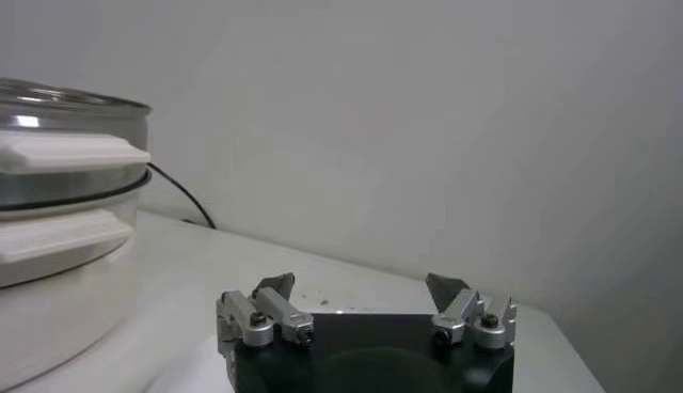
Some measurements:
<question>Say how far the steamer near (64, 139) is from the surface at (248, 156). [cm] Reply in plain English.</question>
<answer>Close to 40.1 cm.</answer>
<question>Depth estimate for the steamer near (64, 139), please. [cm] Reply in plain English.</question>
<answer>That's 23.3 cm.</answer>
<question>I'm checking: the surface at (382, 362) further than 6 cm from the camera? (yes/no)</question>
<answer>yes</answer>
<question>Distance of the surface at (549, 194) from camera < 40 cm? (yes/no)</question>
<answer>no</answer>
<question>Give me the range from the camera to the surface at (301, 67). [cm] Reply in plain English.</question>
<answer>58.2 cm or so.</answer>
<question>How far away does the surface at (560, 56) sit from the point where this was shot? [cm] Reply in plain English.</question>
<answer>Maybe 49.7 cm.</answer>
